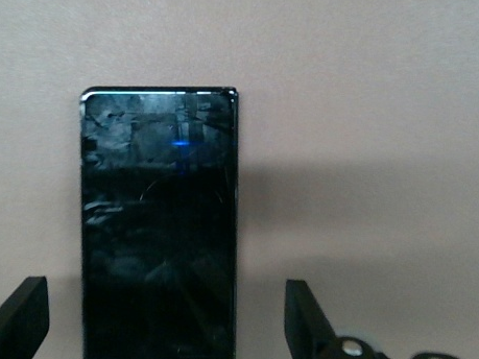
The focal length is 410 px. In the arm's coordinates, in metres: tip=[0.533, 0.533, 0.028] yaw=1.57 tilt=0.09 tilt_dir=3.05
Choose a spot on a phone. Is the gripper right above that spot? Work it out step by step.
Phone: pixel (159, 235)
Spot straight below the gripper: (172, 272)
Offset right in the picture ≈ -0.005 m
Offset up in the picture ≈ 0.017 m
Picture right, in the arm's axes = (cos(yaw), sin(yaw)) = (cos(1.57), sin(1.57)) = (0.001, 1.000)
Picture up, in the arm's axes = (-sin(yaw), cos(yaw)) = (-1.000, 0.001)
Move = offset right * picture right + offset up * picture up = -0.005 * (0.001, 1.000) + 0.017 * (-1.000, 0.001) = (-0.017, -0.005) m
Target = tip + move = (0.533, 0.533) + (-0.017, -0.005) = (0.516, 0.528) m
Length of the move = sqrt((-0.017)^2 + (-0.005)^2) = 0.018 m
Lined up (within 0.02 m)? 0.018 < 0.02, so yes
